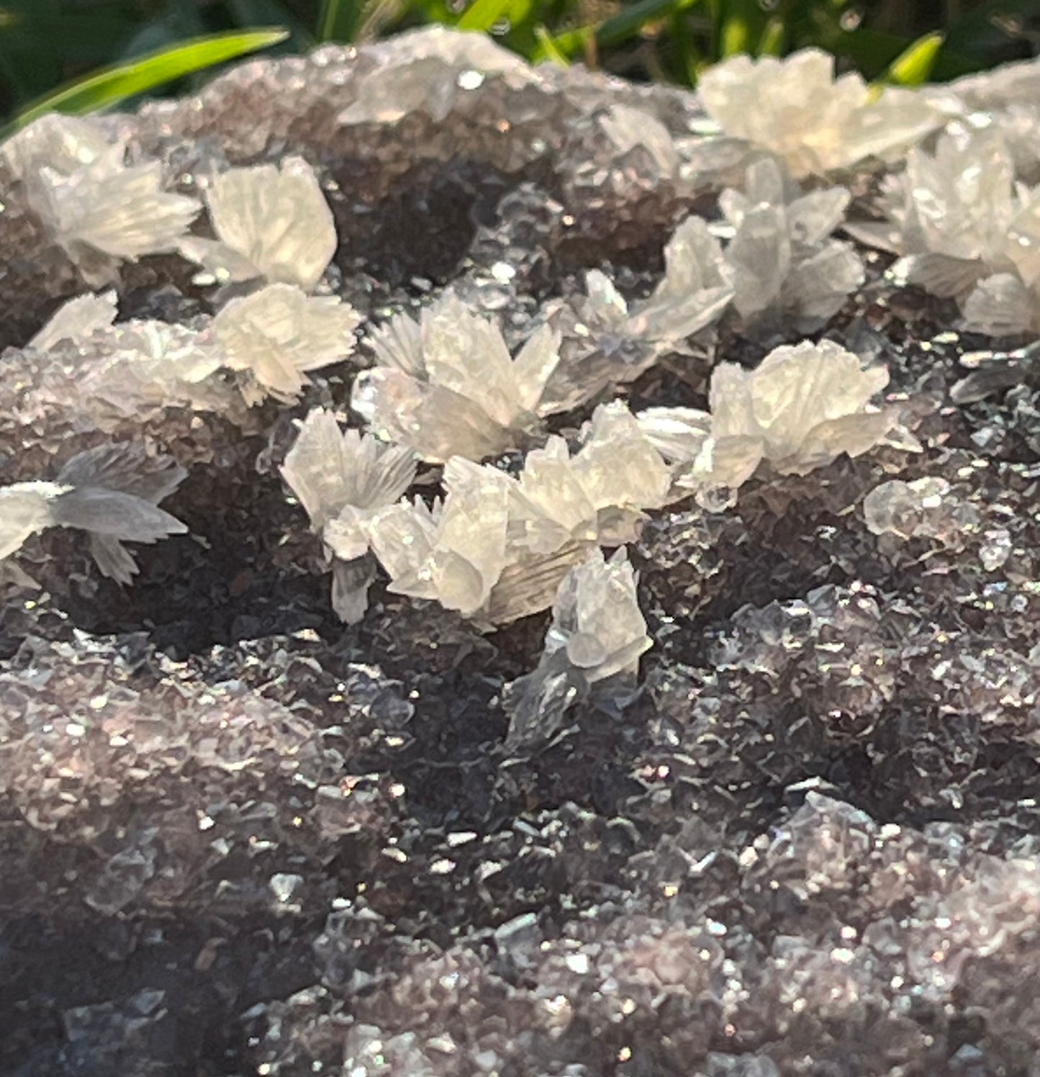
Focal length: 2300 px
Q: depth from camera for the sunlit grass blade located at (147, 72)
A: Roughly 30.5cm from the viewpoint.
